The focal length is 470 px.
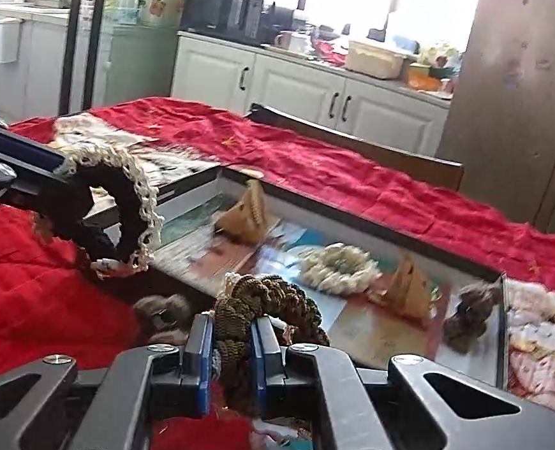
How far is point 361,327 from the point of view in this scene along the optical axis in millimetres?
360

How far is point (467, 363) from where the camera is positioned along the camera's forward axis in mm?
345

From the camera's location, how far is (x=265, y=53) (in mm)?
2058

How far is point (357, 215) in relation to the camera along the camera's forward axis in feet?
1.549

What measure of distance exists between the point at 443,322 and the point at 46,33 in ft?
9.195

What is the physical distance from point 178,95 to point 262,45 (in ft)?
1.753

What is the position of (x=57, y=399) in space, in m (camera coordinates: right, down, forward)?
(-0.037, 0.031, 0.072)

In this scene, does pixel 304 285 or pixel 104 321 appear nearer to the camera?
pixel 104 321

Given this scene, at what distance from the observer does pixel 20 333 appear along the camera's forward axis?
272 millimetres

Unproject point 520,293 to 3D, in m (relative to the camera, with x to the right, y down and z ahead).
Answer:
(0.267, 0.076, 0.469)

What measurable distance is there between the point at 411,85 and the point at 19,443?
2104mm

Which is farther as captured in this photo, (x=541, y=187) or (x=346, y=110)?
(x=346, y=110)

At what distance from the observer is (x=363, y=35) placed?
2.248 m

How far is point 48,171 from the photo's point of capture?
7.44 inches

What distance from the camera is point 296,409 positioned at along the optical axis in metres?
0.097

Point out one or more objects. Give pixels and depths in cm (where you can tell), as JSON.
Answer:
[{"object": "olive-brown braided cord bracelet", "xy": [268, 304]}, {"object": "tray", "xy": [501, 326], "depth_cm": 34.8}, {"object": "lace scrunchie", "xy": [124, 218]}]

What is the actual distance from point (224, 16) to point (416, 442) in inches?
91.45

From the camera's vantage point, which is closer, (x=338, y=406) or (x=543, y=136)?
(x=338, y=406)
